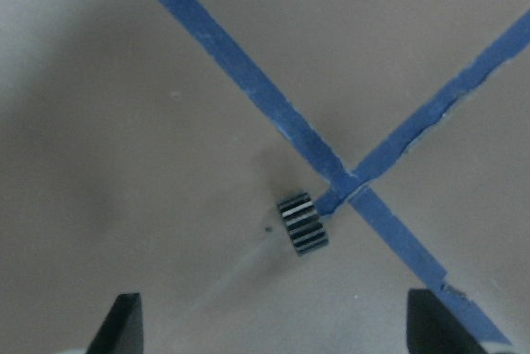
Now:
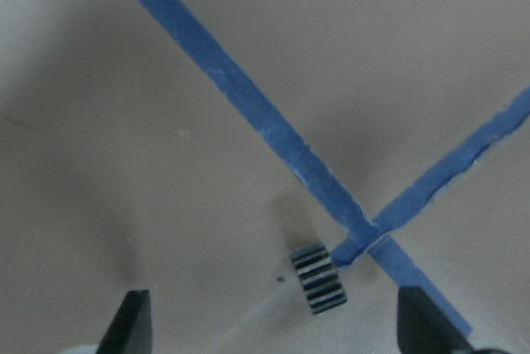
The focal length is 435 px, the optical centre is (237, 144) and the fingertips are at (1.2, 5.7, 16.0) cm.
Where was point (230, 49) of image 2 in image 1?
[217, 15]
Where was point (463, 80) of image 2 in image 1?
[431, 39]
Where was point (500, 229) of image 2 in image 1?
[469, 178]
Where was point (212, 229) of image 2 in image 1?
[203, 183]
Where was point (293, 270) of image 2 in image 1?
[280, 220]
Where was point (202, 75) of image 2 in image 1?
[190, 39]
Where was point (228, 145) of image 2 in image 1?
[216, 103]
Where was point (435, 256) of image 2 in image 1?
[411, 204]
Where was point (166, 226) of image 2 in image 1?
[159, 182]
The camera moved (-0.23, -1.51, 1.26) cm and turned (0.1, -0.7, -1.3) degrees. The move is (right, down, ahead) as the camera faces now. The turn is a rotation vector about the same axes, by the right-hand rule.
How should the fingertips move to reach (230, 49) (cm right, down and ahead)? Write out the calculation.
Same point in image 1: (217, 15)
Lens distortion: small
Corrected for the turn = (217, 15) rotated by (-0.1, 0.7, 1.3) degrees = (225, 16)
Shift in y = 16 - 49 = -33 px
Pixels from centre = 16 - 144 = -128 px
Depth = (focal length * move down - pixels from centre * move ahead) / shift = (435 * (-1.51) - (-128) * 1.26) / (-33) = (-656.85 - (-161.28)) / (-33) = -495.57 / (-33) = 15.0 cm
Right of the camera = (x - centre x) * depth / focal length = (230 - 237) * 15.0 / 435 = -0.2 cm
Down from the camera = (y - centre y) * depth / focal length = (49 - 144) * 15.0 / 435 = -3.3 cm
Offset = (right, down, depth) - fingertips = (-0.2, -3.3, 15.0) - (1.2, 5.7, 16.0) = (-1.4, -9.0, -1.0) cm
Between the fingers? no
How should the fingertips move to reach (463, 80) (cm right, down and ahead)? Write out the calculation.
Same point in image 1: (431, 39)
Lens distortion: small
Corrected for the turn = (431, 39) rotated by (-0.1, 0.7, 1.3) degrees = (440, 44)
Shift in y = 44 - 80 = -36 px
Pixels from centre = 44 - 144 = -100 px
Depth = (focal length * move down - pixels from centre * move ahead) / shift = (435 * (-1.51) - (-100) * 1.26) / (-36) = (-656.85 - (-126)) / (-36) = -530.85 / (-36) = 14.7 cm
Right of the camera = (x - centre x) * depth / focal length = (463 - 237) * 14.7 / 435 = 7.6 cm
Down from the camera = (y - centre y) * depth / focal length = (80 - 144) * 14.7 / 435 = -2.2 cm
Offset = (right, down, depth) - fingertips = (7.6, -2.2, 14.7) - (1.2, 5.7, 16.0) = (6.4, -7.9, -1.3) cm
Between the fingers? no
